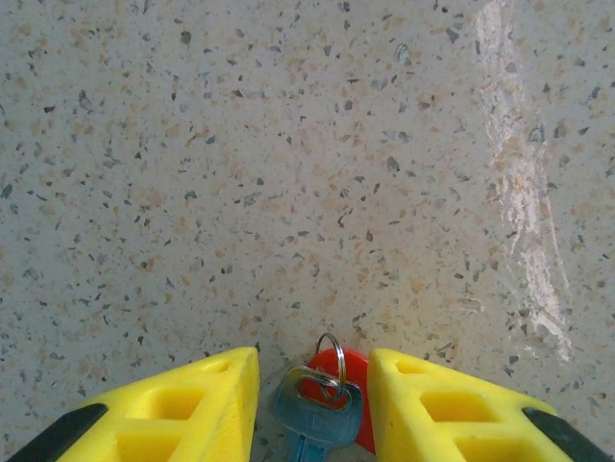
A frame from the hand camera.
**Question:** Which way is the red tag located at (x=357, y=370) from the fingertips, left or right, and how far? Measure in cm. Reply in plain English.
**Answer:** 1.3cm right to line up with the red tag located at (x=357, y=370).

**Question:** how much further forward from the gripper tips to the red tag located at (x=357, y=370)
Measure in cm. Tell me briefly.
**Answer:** About 0.8cm.

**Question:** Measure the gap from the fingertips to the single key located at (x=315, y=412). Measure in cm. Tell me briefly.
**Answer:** 2.0cm from the fingertips.

